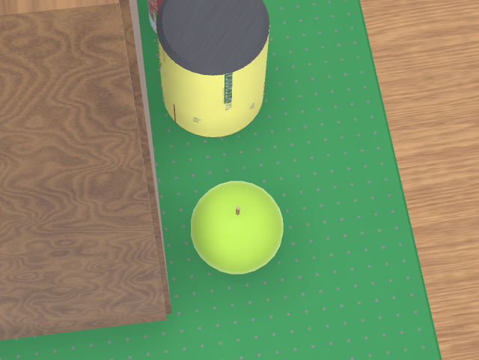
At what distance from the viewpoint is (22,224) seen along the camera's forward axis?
0.593 meters

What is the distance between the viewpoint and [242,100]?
804 mm

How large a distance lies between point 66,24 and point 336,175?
45.6cm

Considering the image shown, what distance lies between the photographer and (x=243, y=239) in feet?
2.526

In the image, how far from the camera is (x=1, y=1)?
401 mm

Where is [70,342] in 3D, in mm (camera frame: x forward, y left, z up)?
(798, 114, -110)

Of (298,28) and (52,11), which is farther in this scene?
(298,28)

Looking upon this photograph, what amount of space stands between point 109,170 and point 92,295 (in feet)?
0.661

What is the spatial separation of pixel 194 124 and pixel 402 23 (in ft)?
3.845

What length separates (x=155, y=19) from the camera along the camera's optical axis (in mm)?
863

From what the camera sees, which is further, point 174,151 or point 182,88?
point 174,151

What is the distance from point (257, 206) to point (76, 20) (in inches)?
14.98

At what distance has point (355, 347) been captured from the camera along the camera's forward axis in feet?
2.627

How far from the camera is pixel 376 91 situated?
870mm

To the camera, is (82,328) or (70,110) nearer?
(70,110)

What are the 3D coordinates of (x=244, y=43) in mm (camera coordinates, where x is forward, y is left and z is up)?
(759, -3, 87)

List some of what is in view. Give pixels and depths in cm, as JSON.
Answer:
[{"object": "can", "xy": [212, 63], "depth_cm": 75.3}]

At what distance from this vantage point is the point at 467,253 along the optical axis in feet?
5.922
